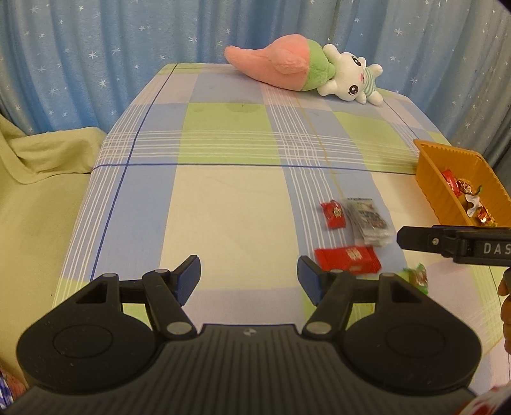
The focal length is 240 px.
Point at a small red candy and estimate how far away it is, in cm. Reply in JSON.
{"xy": [333, 214], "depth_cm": 27.3}
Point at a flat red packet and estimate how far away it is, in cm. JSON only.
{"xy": [347, 259], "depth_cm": 22.6}
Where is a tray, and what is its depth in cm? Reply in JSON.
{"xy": [428, 178], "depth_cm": 31.5}
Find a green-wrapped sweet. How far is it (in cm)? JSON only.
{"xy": [416, 277], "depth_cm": 22.5}
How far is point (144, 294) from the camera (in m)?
0.085
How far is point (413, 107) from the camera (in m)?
0.587
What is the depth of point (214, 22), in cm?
54.5
